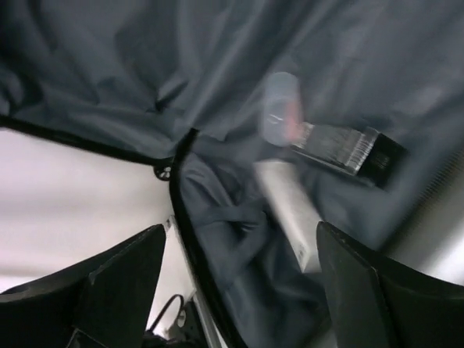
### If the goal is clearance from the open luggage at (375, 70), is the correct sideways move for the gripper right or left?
Left

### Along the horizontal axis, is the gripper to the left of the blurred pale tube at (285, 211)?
Yep

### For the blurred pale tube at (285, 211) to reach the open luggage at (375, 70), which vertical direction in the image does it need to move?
Up

